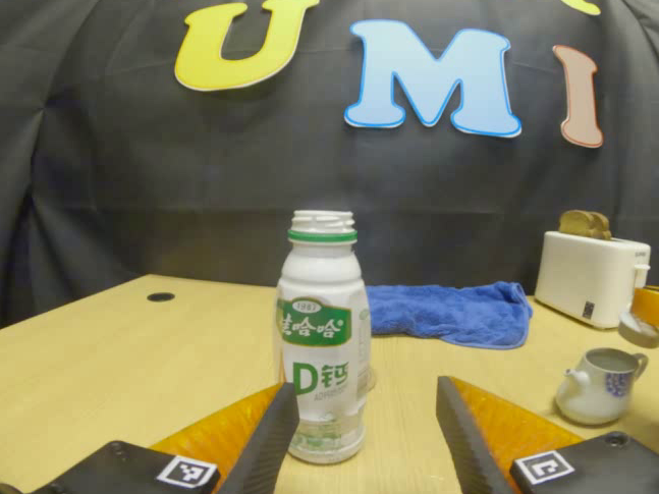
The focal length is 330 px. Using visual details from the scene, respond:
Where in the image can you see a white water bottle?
[322, 339]

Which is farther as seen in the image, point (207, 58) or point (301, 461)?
point (207, 58)

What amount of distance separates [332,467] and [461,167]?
2.047ft

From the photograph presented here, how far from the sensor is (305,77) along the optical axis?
61.2cm

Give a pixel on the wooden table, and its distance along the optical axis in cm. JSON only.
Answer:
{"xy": [93, 360], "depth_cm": 31.7}

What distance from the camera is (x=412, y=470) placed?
0.618 feet

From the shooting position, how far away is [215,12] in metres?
0.599

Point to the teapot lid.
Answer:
(638, 333)

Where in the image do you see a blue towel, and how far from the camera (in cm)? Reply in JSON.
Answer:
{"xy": [449, 311], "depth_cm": 46.7}

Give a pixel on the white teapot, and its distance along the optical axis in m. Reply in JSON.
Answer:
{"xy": [599, 387], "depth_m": 0.186}

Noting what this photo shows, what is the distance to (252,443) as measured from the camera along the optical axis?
0.092 m

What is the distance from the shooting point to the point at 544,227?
615 mm

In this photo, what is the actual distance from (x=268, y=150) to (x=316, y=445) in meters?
0.600

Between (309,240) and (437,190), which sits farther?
(437,190)

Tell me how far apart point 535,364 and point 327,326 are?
1.056 feet

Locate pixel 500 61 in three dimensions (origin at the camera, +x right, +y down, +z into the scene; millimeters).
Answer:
(387, -494, 566)

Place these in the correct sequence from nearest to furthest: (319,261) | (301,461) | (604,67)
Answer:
(319,261), (301,461), (604,67)

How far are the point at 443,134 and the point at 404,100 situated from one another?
0.116 m

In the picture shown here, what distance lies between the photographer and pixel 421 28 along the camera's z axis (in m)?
0.571

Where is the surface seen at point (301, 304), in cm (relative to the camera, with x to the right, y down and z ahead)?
(-1.6, 3.6, 17.8)

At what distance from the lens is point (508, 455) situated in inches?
2.78

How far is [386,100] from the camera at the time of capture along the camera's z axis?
603mm
